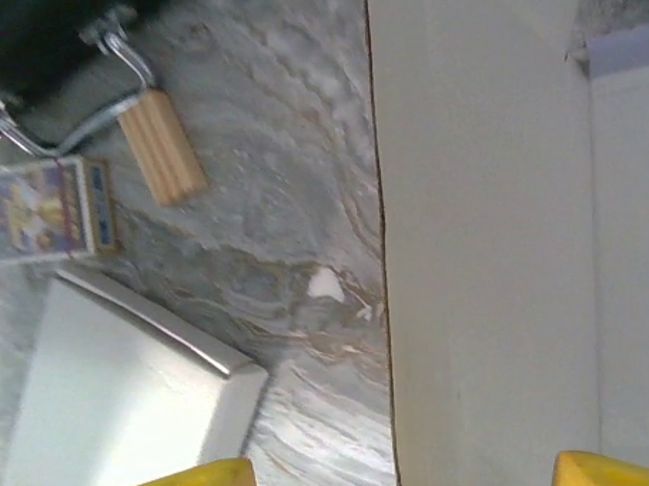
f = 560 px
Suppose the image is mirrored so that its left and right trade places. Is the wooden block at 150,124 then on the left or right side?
Right.
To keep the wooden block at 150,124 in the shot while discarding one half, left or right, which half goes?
Right.
